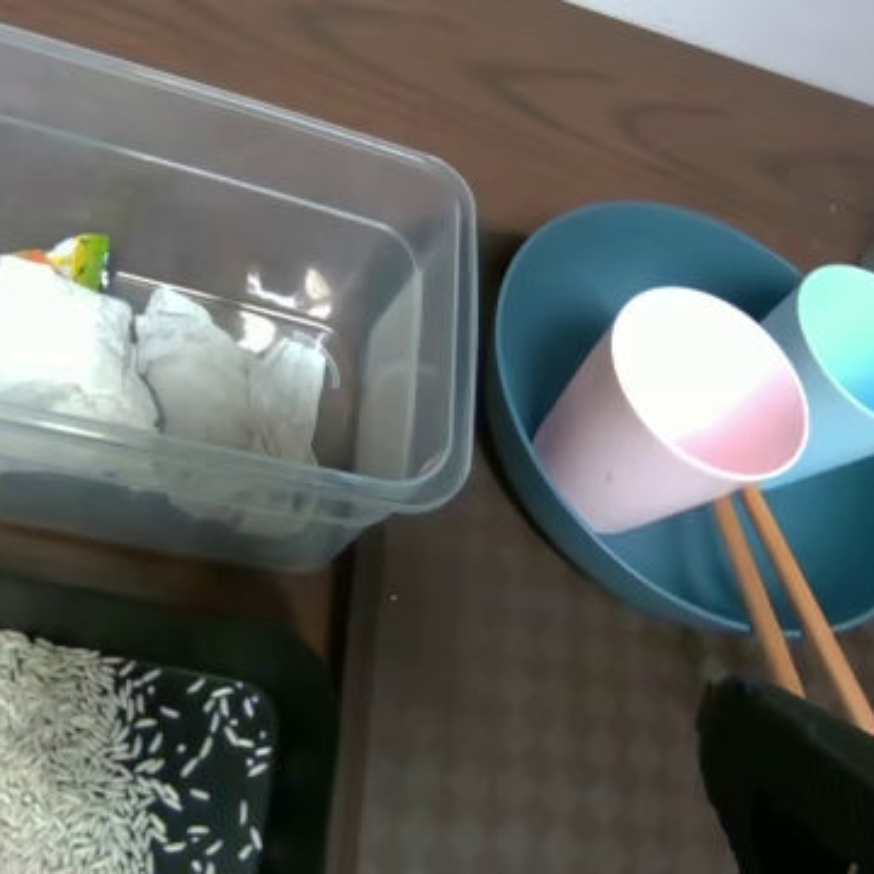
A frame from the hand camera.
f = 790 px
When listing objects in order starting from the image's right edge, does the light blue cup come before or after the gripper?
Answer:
Before.
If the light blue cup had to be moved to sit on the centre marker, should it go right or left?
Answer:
Left.
